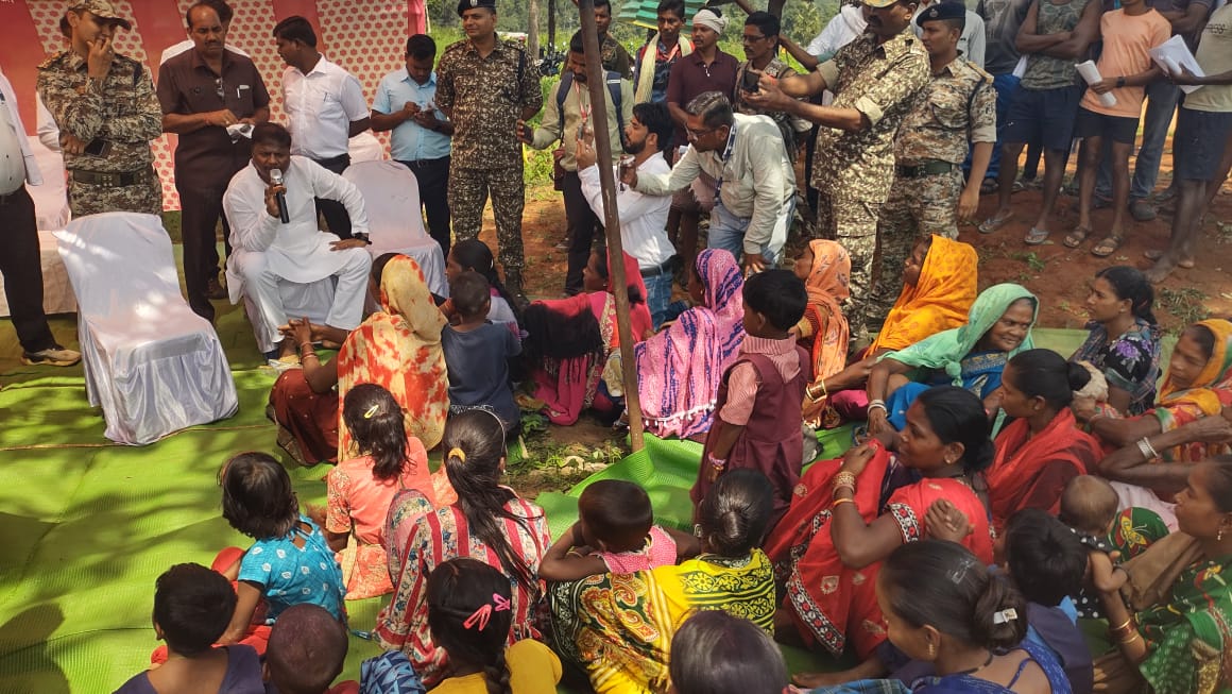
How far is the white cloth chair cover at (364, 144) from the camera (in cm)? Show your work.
Edges: (348, 152), (385, 152)
Physical size ~ 32.3 cm
Apparent size = 385 - 348 = 37 px
Focal length ~ 860 px
Distance from the camera = focal length * physical size / apparent size = 860 * 32.3 / 37 = 750.8 cm
